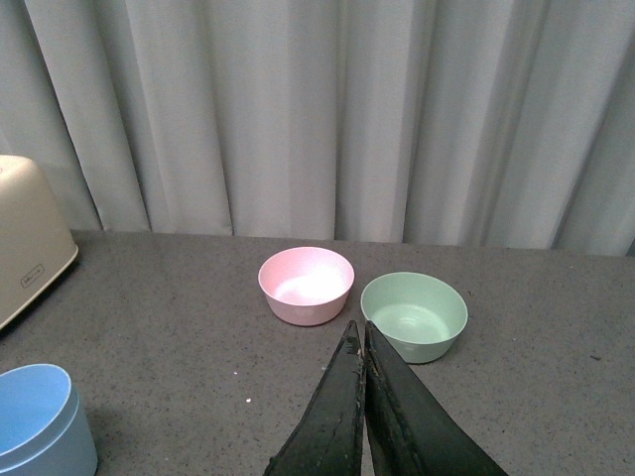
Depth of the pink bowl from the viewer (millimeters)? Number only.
553

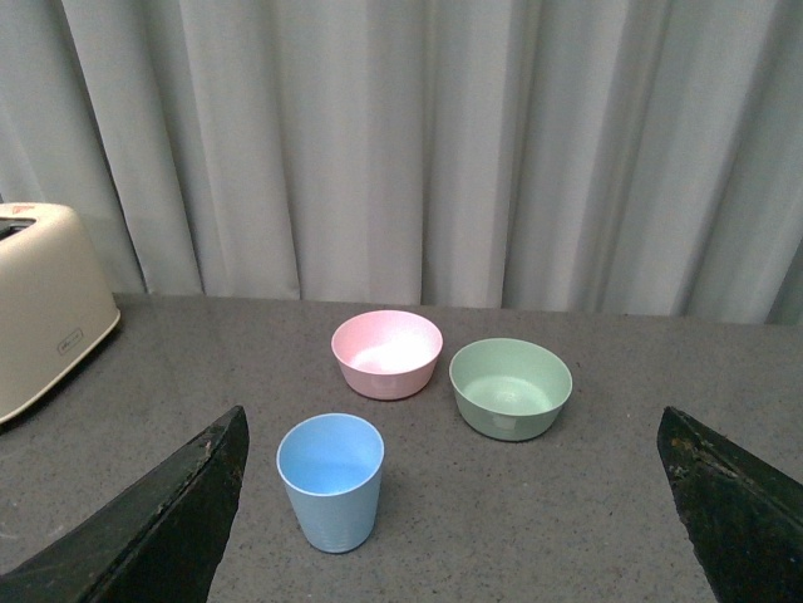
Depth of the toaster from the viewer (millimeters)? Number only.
534

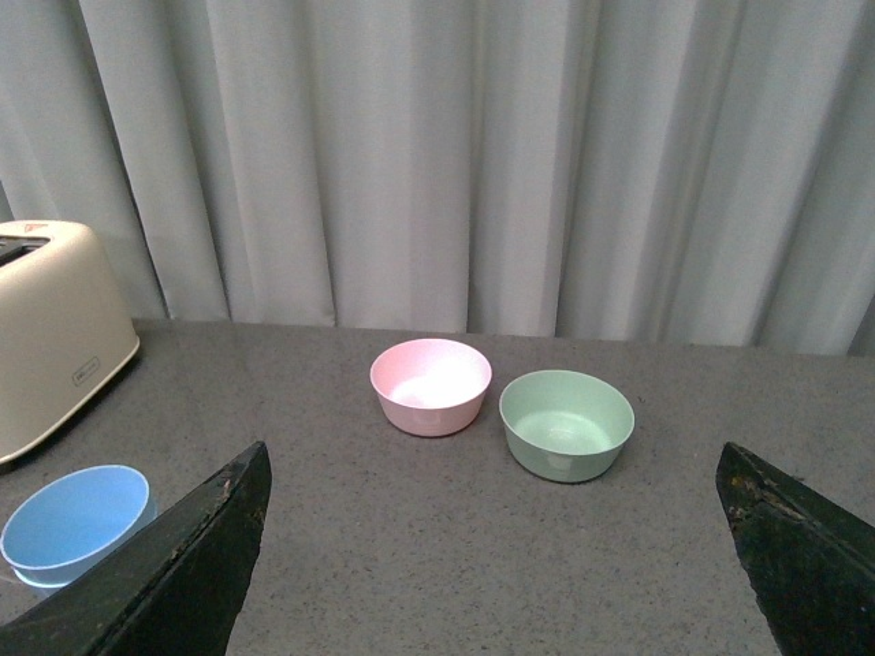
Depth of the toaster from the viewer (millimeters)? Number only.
527

